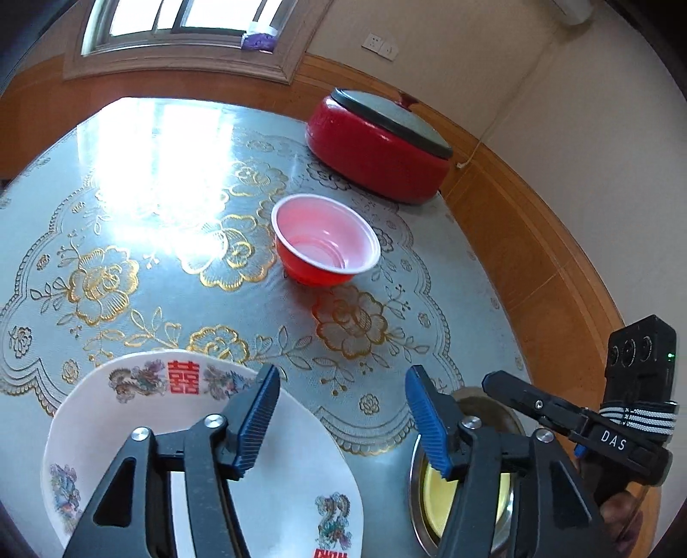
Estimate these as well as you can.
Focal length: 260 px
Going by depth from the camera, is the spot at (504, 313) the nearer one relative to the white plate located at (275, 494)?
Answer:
no
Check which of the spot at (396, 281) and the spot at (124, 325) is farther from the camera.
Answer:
spot at (396, 281)
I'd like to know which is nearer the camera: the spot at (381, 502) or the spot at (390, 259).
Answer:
spot at (381, 502)
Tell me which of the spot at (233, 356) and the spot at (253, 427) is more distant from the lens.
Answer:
spot at (233, 356)
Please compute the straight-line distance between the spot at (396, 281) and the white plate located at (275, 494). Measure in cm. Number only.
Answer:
29.0
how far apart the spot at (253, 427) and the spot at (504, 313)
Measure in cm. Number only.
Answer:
50.4
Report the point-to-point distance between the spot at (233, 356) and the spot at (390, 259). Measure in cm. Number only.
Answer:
25.6
